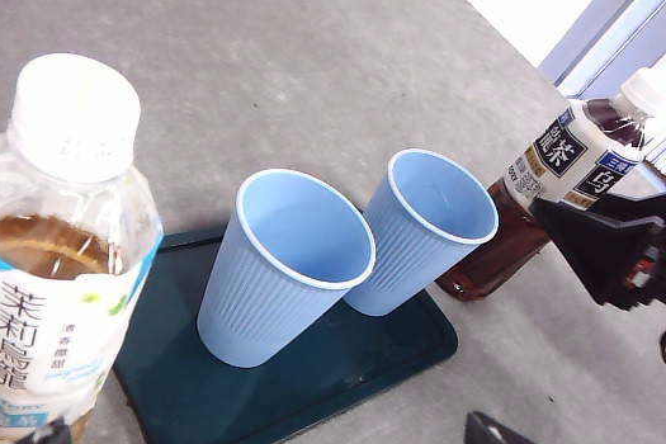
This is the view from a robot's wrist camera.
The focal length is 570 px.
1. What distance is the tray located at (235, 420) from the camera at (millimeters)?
346 mm
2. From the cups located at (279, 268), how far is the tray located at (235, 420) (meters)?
0.112 m
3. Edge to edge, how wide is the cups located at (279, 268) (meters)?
0.073 m
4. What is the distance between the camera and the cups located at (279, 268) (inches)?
11.2 in
